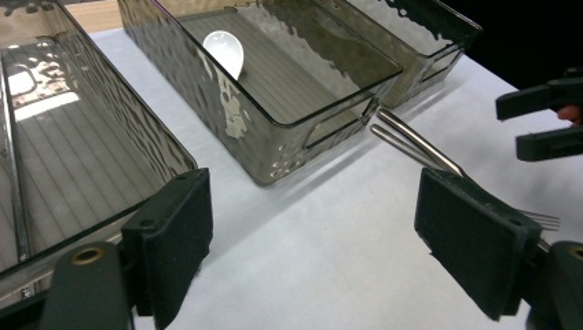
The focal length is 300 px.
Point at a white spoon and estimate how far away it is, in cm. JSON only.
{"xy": [224, 52], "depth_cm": 31.2}
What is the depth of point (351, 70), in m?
0.310
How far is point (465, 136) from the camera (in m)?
0.360
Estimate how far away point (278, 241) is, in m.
0.226
